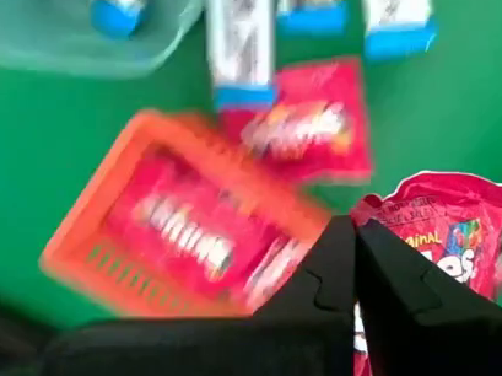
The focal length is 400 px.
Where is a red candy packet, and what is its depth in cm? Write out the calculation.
Location: (307, 135)
Opposite edges: (228, 135), (366, 118)
Apparent span = sqrt((366 - 228)**2 + (135 - 118)**2) = 139 px
True span ~ 7.9 cm
Distance = focal length * true span / apparent span = 400 * 7.9 / 139 = 22.7 cm
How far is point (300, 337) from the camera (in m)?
0.035
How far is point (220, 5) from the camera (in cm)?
19.6
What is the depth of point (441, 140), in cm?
23.2
